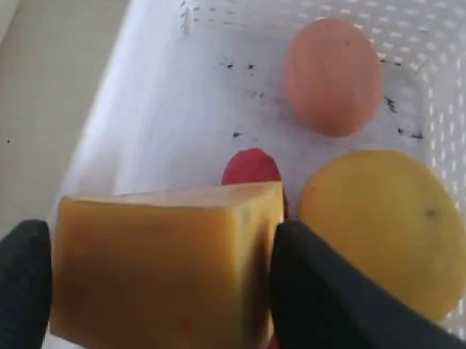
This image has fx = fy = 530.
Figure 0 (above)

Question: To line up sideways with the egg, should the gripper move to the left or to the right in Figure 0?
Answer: Right.

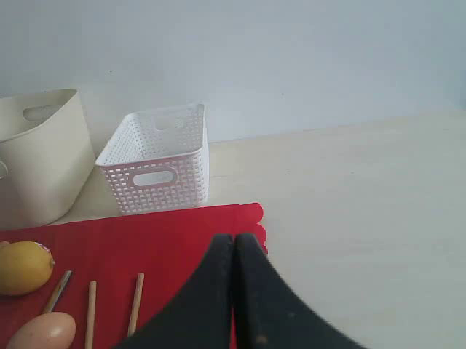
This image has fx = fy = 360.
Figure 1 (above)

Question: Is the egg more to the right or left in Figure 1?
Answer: Left.

